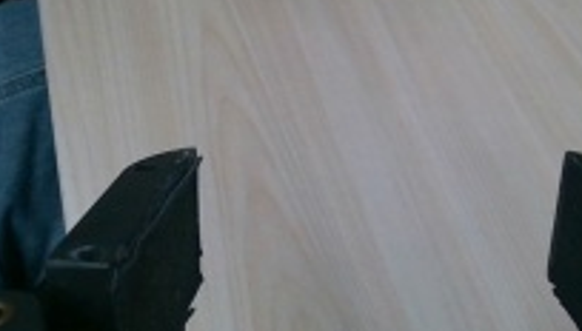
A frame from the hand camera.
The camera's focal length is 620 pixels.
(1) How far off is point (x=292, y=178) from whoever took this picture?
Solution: ~24.0 centimeters.
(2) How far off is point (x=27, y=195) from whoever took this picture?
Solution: ~37.3 centimeters.
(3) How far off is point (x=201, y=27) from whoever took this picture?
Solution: ~27.8 centimeters.
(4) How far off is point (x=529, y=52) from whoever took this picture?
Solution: ~27.6 centimeters.
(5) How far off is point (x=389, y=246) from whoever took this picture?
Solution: ~22.7 centimeters.
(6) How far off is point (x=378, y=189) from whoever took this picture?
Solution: ~23.9 centimeters.
